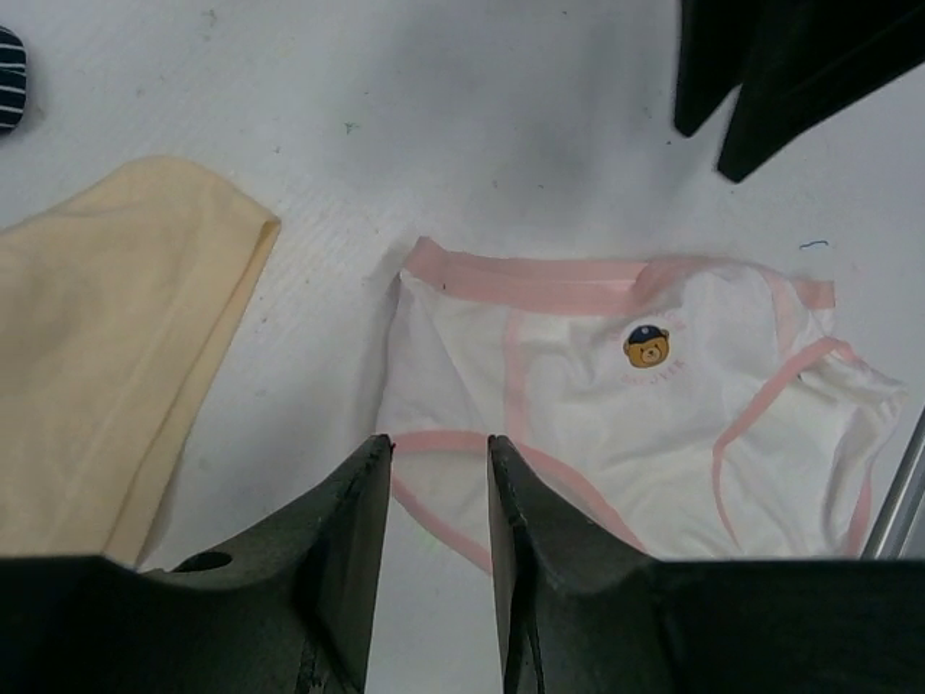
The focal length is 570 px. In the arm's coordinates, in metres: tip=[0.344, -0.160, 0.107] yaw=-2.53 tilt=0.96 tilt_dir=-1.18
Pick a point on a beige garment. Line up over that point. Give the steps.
Beige garment: pixel (126, 282)
Spot straight below the gripper: (379, 426)
Gap right in the image ≈ -0.095 m
Gap up in the image ≈ 0.053 m
Image right, in the arm's axes = (cos(yaw), sin(yaw)) = (cos(-2.53), sin(-2.53)) = (-0.819, -0.574)
Image up, in the arm's axes = (-sin(yaw), cos(yaw)) = (0.574, -0.819)
Move = gap right · image right + gap up · image up = -0.095 · (-0.819, -0.574) + 0.053 · (0.574, -0.819) = (0.108, 0.011) m
Target = tip + move = (0.344, -0.160) + (0.108, 0.011) = (0.452, -0.149) m
Distance to move = √(0.108² + 0.011²) = 0.109 m
Lined up to begin with (within 0.02 m)? 0.109 ≥ 0.02, so no
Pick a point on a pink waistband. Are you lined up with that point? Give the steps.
Pink waistband: pixel (560, 288)
Spot straight below the gripper: (379, 426)
Gap right in the image ≈ 0.086 m
Gap up in the image ≈ 0.065 m
Image right, in the arm's axes = (cos(yaw), sin(yaw)) = (cos(-2.53), sin(-2.53)) = (-0.819, -0.574)
Image up, in the arm's axes = (-sin(yaw), cos(yaw)) = (0.574, -0.819)
Move = gap right · image right + gap up · image up = 0.086 · (-0.819, -0.574) + 0.065 · (0.574, -0.819) = (-0.033, -0.103) m
Target = tip + move = (0.344, -0.160) + (-0.033, -0.103) = (0.311, -0.263) m
Distance to move = √((-0.033)² + (-0.103)²) = 0.108 m
Lined up (within 0.02 m)? 0.108 ≥ 0.02, so no
